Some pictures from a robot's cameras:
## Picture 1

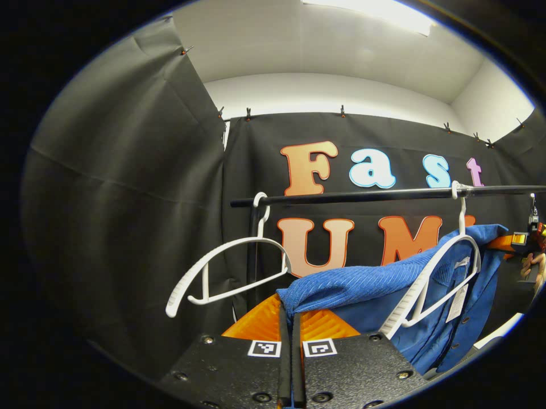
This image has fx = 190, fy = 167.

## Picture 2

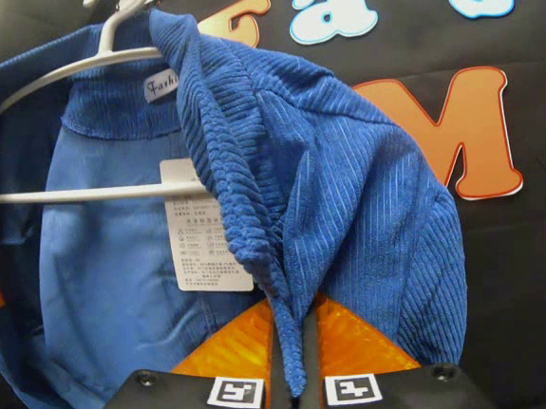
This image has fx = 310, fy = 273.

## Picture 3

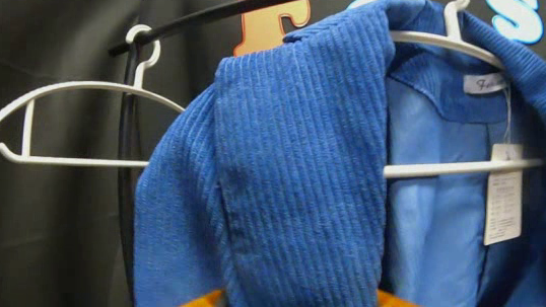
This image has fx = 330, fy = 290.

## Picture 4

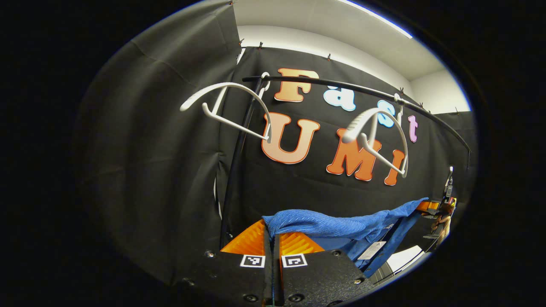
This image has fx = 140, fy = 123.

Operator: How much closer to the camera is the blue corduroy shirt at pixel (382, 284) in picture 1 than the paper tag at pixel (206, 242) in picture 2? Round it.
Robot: 0.09 m
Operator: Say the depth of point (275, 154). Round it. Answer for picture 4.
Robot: approximately 0.82 m
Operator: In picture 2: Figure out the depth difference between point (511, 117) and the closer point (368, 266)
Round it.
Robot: approximately 0.35 m
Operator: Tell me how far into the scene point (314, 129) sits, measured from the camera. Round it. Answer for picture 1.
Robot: approximately 0.90 m
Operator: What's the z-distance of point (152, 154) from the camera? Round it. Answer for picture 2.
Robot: approximately 0.18 m
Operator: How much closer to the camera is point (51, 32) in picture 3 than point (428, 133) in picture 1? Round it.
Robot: 0.10 m
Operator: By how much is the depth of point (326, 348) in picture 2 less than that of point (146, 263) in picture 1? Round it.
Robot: 0.30 m
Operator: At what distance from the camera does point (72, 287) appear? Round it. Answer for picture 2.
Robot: approximately 0.17 m
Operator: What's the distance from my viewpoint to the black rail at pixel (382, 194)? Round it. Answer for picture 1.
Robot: approximately 0.23 m
